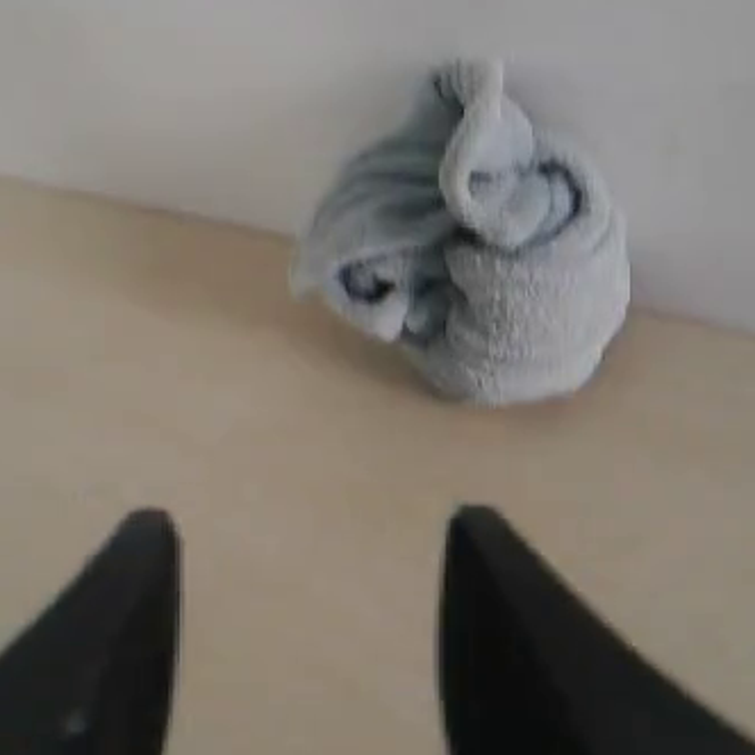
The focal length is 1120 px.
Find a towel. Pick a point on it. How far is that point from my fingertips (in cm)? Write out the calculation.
Where the fingertips would meet: at (313, 588), depth ≈ 12.0 cm
Towel: at (467, 239), depth ≈ 55.5 cm
Ahead = object depth - fingertip depth = 55.5 - 12.0 = 43.5 cm
Right of the fingertips ≈ 7.5 cm
Down from the fingertips ≈ -5.7 cm
Total distance = √(ahead² + right² + down²) = √(43.5² + 7.5² + (-5.7)²) = 44.5 cm
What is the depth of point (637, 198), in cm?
59.9
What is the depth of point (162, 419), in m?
0.664
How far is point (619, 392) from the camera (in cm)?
58.9
